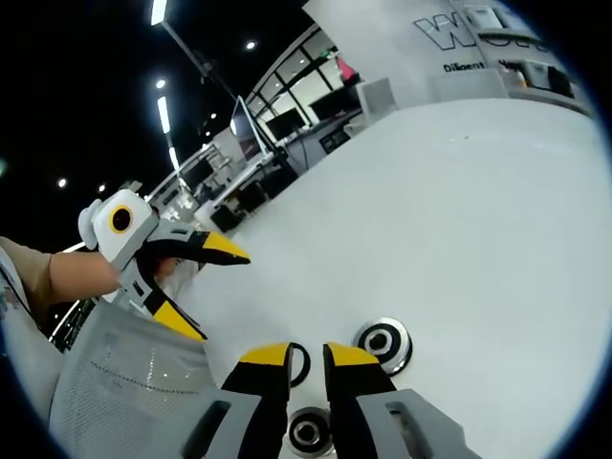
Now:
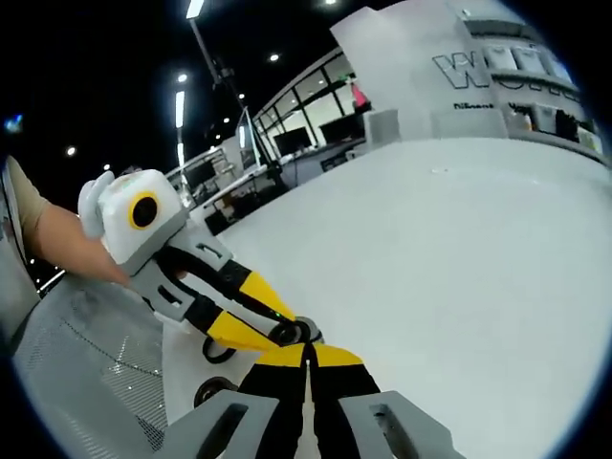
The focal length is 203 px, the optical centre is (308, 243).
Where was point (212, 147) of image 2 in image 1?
[204, 145]
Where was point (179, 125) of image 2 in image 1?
[166, 130]
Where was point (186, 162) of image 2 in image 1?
[181, 164]
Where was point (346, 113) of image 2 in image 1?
[335, 87]
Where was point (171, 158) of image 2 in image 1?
[165, 163]
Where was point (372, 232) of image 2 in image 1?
[416, 212]
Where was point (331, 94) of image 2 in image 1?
[315, 71]
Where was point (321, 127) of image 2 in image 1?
[311, 105]
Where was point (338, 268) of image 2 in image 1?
[395, 256]
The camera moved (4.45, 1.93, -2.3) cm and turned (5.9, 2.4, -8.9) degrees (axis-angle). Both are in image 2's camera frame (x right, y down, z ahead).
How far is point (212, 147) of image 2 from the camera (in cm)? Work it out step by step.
Match in image 1: (204, 145)
Lens distortion: too large to triangulate
Depth by eye ≈ 403.6 cm
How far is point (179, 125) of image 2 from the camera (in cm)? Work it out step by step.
Match in image 1: (166, 130)
Lens distortion: too large to triangulate
Depth by eye ≈ 243.8 cm
